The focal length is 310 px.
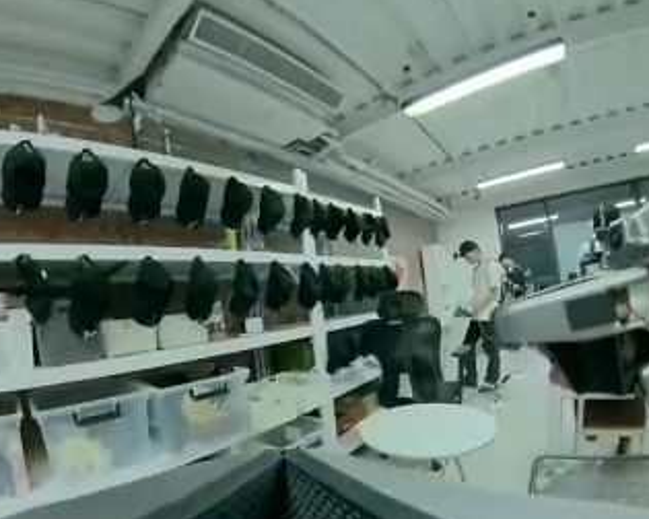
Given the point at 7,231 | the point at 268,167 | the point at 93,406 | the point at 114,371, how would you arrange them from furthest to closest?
the point at 268,167
the point at 7,231
the point at 114,371
the point at 93,406

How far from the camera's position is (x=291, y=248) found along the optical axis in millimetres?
2393

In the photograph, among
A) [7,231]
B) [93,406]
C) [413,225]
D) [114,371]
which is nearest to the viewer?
[93,406]

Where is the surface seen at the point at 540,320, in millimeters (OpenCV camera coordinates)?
(131, 33, 170)

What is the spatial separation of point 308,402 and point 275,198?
1088mm

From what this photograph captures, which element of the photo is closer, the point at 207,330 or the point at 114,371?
the point at 114,371

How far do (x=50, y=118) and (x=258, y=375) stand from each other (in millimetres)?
2166

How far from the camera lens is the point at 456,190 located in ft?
16.95

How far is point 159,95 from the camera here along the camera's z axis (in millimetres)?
1705

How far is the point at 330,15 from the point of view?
5.689ft

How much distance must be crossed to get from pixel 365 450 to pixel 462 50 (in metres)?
3.09

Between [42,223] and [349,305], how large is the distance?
2.04m

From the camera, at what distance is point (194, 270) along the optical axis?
120.9cm

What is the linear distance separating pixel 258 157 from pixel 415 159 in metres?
2.32

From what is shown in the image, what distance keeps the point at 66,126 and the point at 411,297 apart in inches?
92.23

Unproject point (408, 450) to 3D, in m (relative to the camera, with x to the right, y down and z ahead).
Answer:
(0.284, 0.592, 0.875)

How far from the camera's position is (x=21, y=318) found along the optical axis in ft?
2.50

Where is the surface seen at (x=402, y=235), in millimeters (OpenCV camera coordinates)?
(1150, -354, 4593)

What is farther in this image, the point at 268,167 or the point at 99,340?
the point at 268,167

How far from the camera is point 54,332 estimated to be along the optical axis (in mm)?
807

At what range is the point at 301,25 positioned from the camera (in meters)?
1.79

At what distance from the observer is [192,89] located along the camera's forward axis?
1744 mm

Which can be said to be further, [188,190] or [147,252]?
[188,190]
